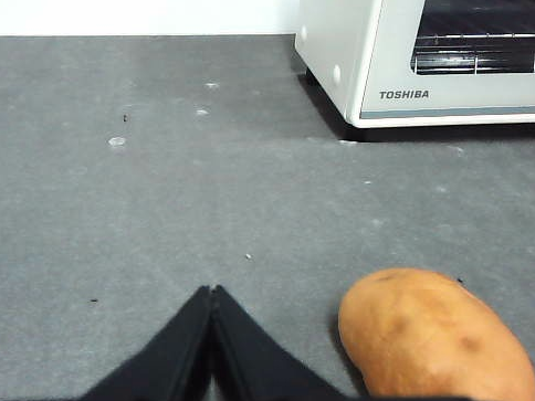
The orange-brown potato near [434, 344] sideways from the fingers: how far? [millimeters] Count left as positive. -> -86
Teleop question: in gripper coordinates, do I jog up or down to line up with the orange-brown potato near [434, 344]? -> down
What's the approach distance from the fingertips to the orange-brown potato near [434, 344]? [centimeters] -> 5.9
